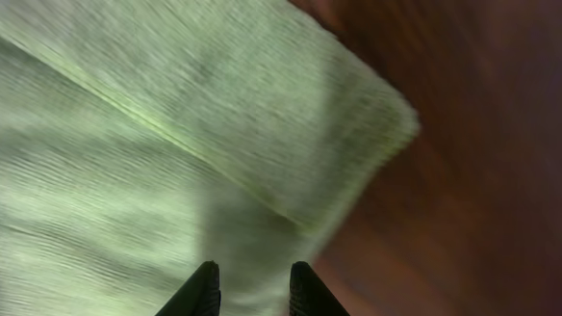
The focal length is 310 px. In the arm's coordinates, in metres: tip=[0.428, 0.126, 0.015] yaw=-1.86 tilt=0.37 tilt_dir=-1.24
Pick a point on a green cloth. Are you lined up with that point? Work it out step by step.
Green cloth: pixel (175, 129)
Going straight down, the gripper lands at: (234, 252)
Gap right in the picture ≈ -0.020 m
Gap up in the picture ≈ 0.045 m
Picture right, in the arm's axes = (cos(yaw), sin(yaw)) = (cos(-1.86), sin(-1.86)) = (-0.285, -0.958)
Picture up, in the arm's axes = (-sin(yaw), cos(yaw)) = (0.958, -0.285)
Move = gap right × picture right + gap up × picture up = -0.020 × (-0.285, -0.958) + 0.045 × (0.958, -0.285) = (0.049, 0.006) m
Target = tip + move = (0.428, 0.126) + (0.049, 0.006) = (0.477, 0.132) m
Distance to move = √(0.049² + 0.006²) = 0.049 m
Lined up (within 0.02 m)? 0.049 ≥ 0.02, so no
